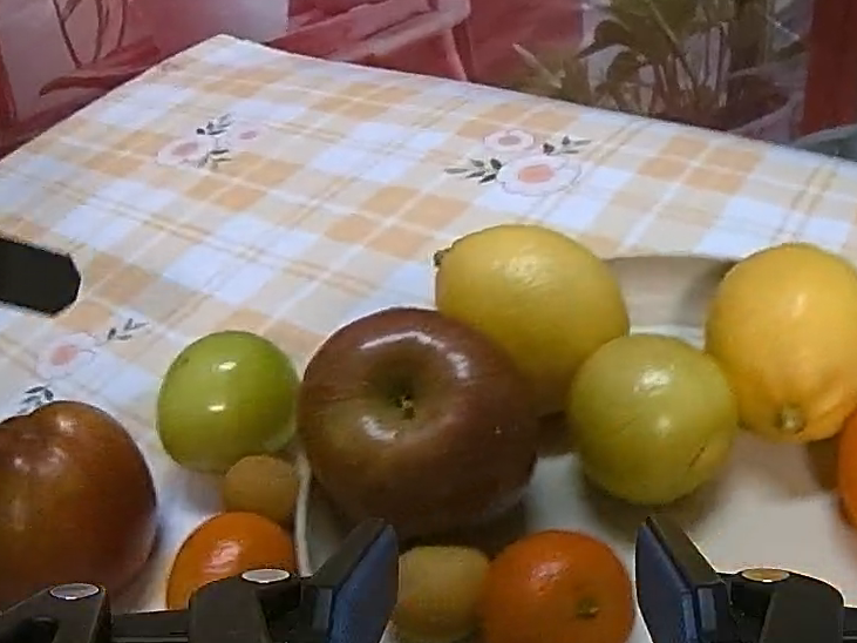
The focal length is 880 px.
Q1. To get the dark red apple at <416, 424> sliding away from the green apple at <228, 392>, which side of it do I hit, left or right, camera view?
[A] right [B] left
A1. [B]

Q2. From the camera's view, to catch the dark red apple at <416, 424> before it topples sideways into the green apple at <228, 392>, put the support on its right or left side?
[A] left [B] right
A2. [A]

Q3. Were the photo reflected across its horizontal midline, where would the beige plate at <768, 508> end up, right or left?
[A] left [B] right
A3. [B]

